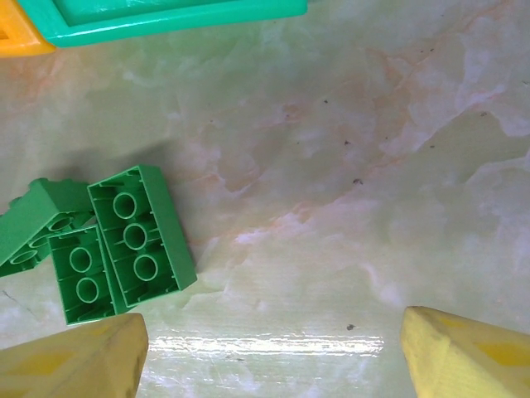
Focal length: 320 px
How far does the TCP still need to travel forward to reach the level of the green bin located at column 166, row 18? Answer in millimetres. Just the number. 86
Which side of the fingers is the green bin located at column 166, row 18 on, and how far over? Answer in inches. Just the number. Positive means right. -1.8
